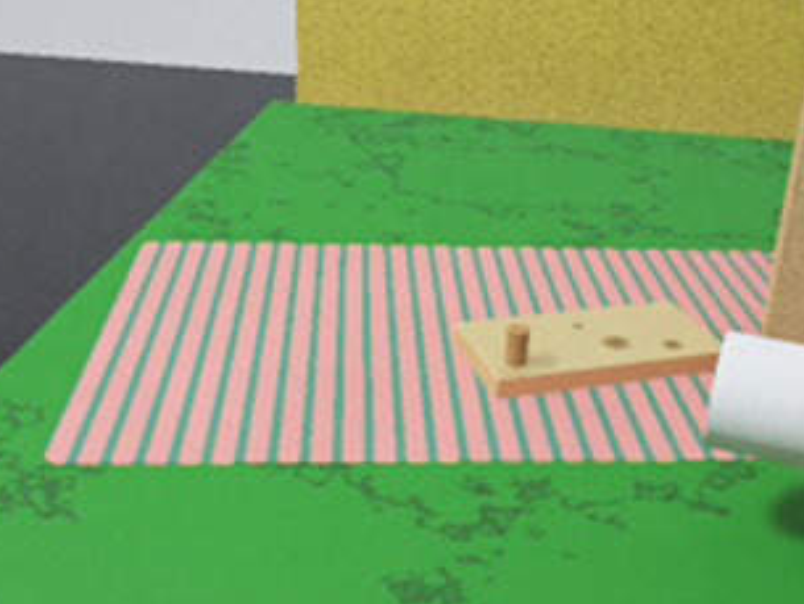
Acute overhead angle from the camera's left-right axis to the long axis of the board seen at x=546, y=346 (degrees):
17
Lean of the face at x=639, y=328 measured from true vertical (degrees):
89
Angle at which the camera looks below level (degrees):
24
